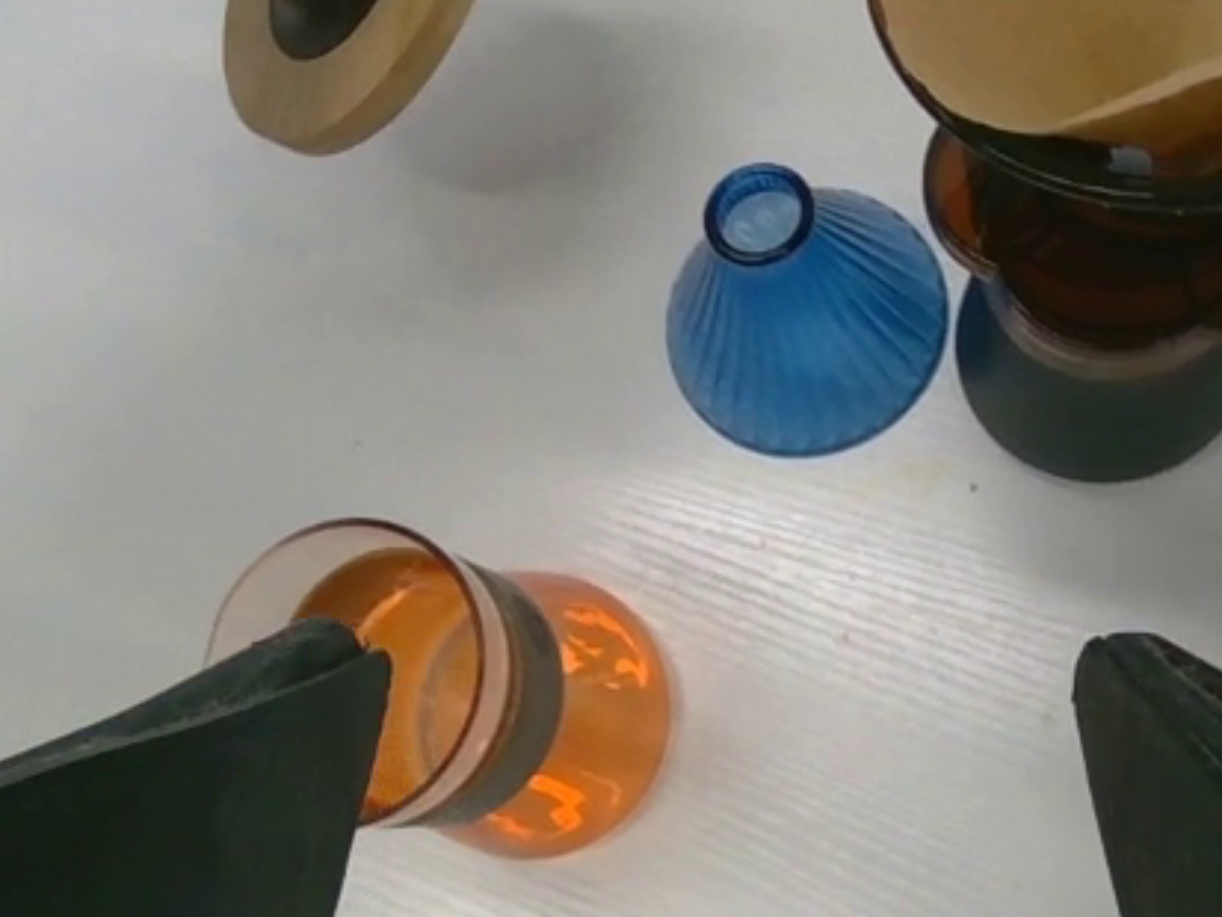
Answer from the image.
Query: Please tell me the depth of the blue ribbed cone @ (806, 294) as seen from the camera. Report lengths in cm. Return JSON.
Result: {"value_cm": 36.9}
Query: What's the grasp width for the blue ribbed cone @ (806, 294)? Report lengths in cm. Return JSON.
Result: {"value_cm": 9.3}
